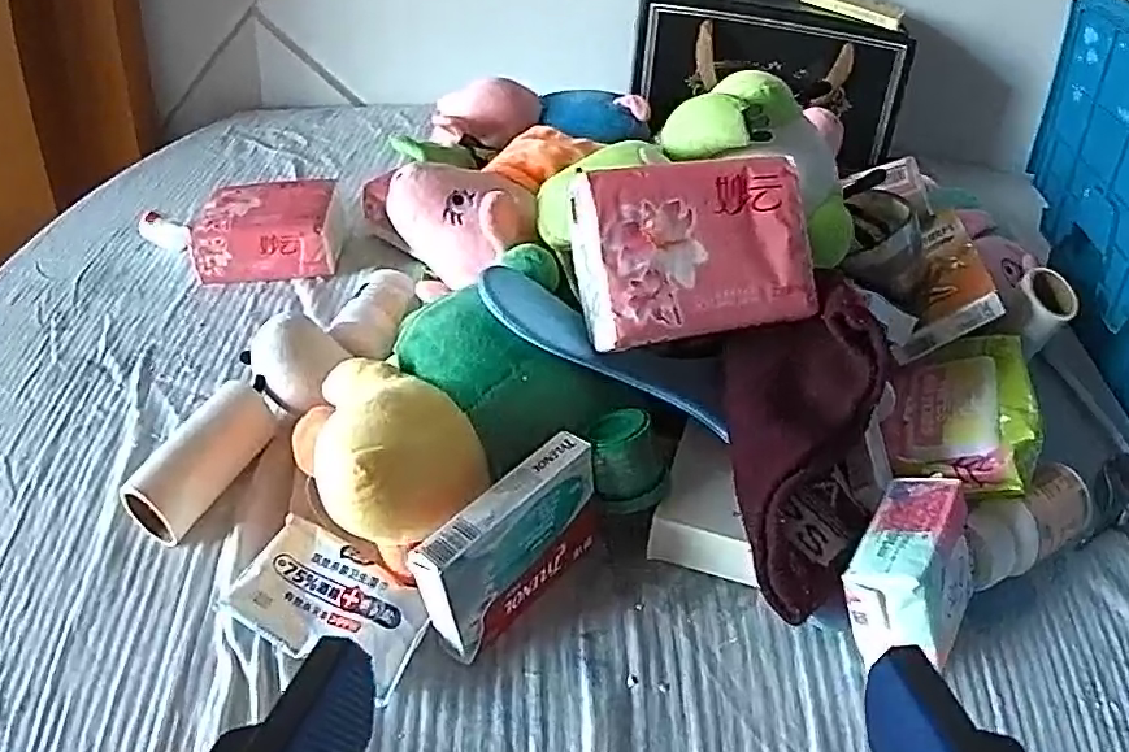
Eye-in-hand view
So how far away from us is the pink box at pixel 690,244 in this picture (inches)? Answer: 14.4 in
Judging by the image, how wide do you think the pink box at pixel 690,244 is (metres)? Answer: 0.111 m
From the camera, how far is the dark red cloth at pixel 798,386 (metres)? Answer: 0.394 m
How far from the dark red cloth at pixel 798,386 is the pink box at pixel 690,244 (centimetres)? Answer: 9.0 cm
